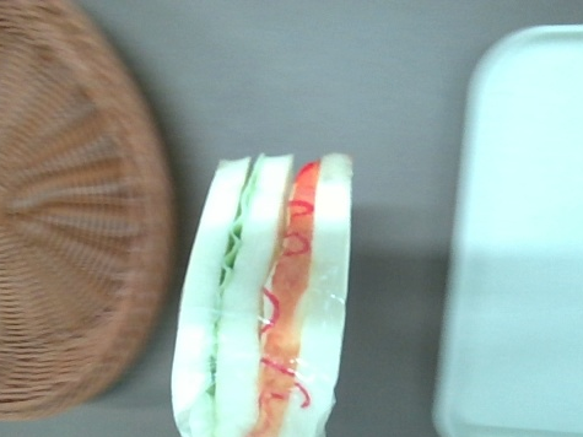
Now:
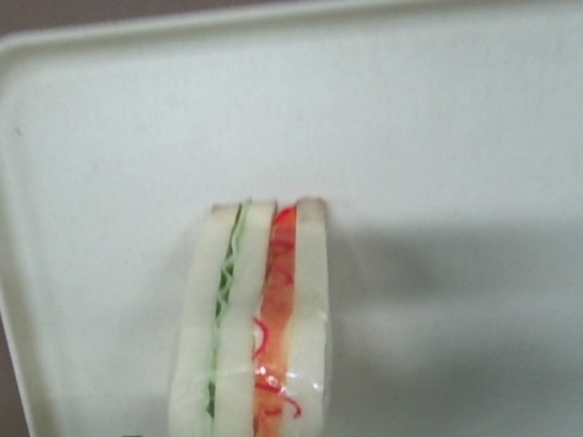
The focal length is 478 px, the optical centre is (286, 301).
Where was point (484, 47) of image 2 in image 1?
out of view
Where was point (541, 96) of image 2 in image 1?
out of view
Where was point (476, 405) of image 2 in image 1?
out of view
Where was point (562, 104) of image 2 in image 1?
out of view
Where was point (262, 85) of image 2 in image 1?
out of view
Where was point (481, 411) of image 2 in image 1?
out of view
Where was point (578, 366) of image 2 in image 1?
out of view
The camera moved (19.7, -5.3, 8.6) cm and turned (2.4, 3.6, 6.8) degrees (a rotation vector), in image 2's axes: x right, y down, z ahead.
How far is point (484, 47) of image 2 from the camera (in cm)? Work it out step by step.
In image 1: out of view, so can't triangulate
Depth by eye ≈ 17.4 cm
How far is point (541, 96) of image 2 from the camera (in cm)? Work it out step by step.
In image 1: out of view, so can't triangulate
Depth by eye ≈ 17.7 cm
